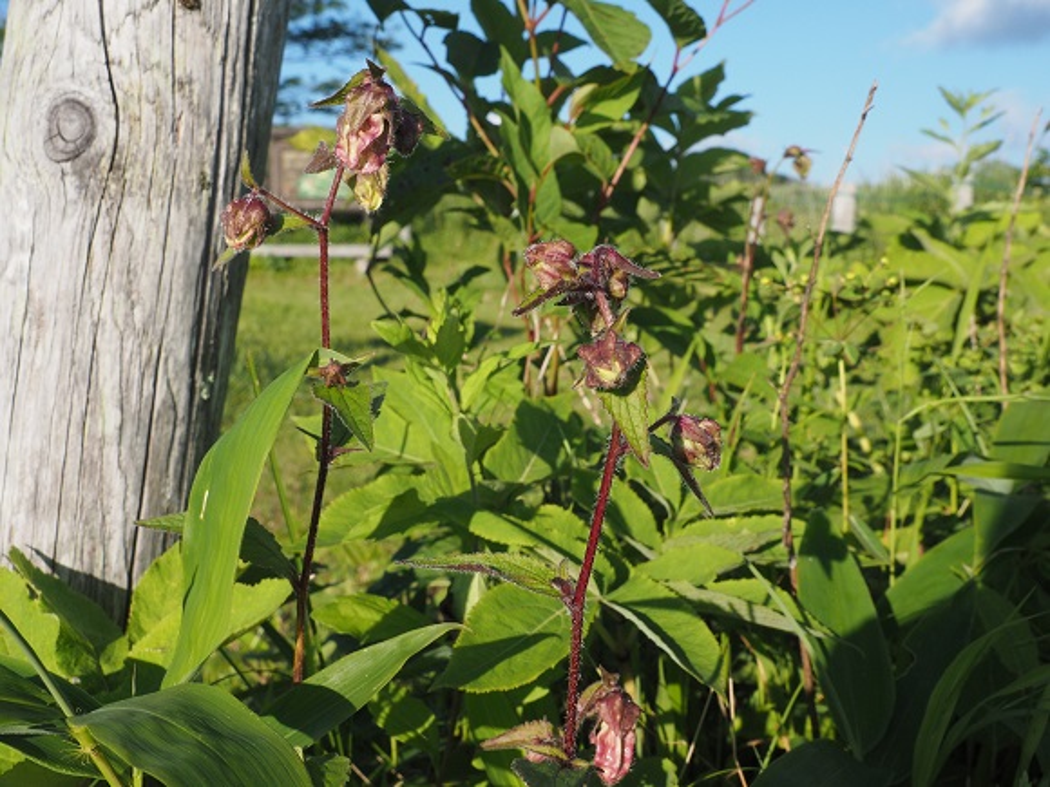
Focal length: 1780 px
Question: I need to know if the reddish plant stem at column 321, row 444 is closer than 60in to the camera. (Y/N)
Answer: Y

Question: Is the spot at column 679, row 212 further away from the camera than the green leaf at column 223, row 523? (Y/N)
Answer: Y

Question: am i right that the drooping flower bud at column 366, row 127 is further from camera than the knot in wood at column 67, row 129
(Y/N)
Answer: N

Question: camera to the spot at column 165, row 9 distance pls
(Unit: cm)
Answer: 90cm

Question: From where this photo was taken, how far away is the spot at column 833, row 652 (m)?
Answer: 0.85m

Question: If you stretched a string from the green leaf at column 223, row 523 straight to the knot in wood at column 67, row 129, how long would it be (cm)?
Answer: 33cm

